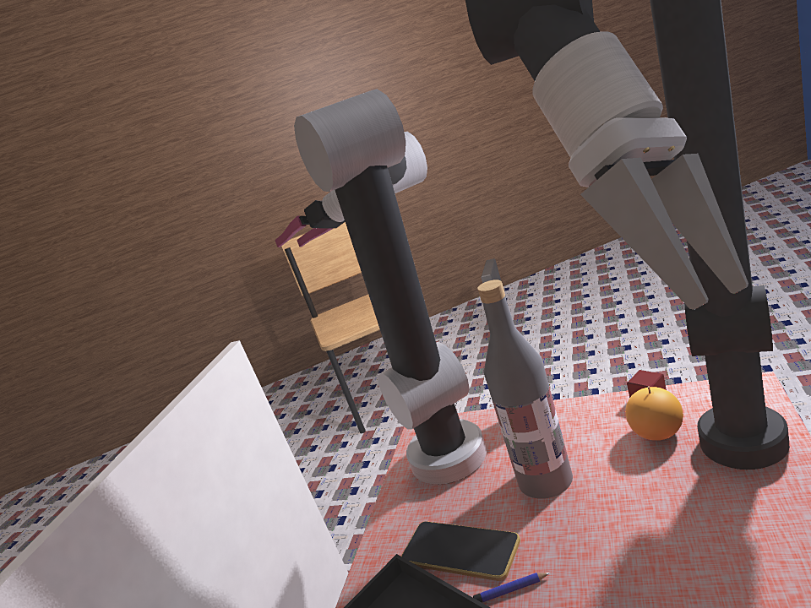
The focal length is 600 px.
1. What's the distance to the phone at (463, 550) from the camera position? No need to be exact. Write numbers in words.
seventy-five centimetres
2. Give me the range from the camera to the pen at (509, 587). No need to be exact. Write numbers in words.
sixty-eight centimetres
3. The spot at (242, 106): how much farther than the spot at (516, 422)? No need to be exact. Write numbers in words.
two hundred twenty-seven centimetres
